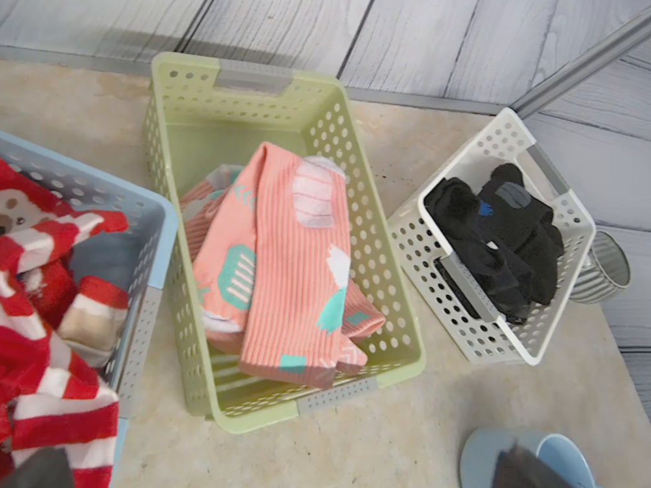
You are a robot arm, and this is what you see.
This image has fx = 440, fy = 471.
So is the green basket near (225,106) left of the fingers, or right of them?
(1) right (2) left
(2) left
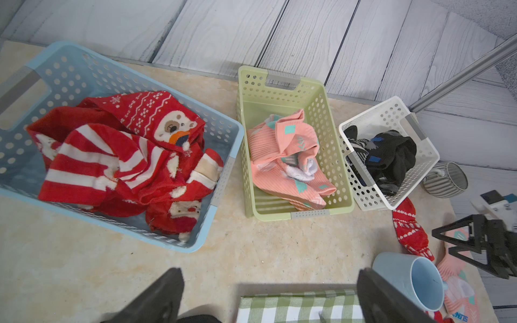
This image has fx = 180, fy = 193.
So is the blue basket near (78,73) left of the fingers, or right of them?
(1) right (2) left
(2) left
